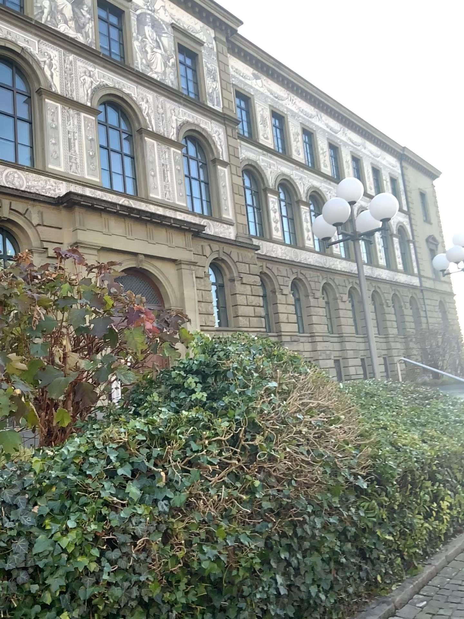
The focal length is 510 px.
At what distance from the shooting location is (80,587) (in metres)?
2.08

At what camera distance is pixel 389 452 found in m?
4.43

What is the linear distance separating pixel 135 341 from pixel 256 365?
35.7 inches

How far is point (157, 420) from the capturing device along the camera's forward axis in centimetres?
274

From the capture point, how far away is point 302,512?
327 centimetres

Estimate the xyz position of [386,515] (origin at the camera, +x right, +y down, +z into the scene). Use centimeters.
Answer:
(124, 169, 410)

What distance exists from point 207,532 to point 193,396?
2.54 feet

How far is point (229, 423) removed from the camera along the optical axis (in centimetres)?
303

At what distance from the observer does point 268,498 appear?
3098 millimetres

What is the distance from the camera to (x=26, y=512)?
2164mm

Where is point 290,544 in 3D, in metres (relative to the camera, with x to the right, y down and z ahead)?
(0.36, 1.46, 3.11)

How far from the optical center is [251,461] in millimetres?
3195

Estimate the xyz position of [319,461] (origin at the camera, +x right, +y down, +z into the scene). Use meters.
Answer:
(0.60, 1.08, 3.48)

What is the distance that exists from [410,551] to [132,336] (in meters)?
2.78

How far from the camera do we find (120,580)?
2164 millimetres

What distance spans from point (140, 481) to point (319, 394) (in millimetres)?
1963

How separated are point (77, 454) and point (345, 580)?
209cm
